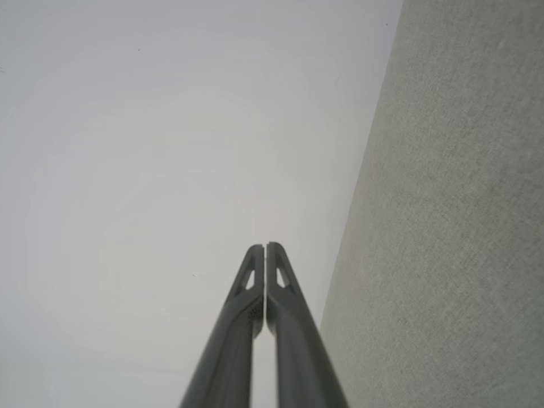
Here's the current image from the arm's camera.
Determine the distance from pixel (427, 77) to pixel (296, 162). Answer in inches. Number only.
Answer:
14.7
Determine the distance from pixel (531, 315) to pixel (89, 117). Answer in inches. Number only.
Answer:
24.7
Determine the distance from pixel (123, 342) to pixel (178, 147). Answer in inches. Number only.
Answer:
25.0
I'd like the distance from the camera to pixel (89, 117). Answer in inches. Number only.
Answer:
19.7
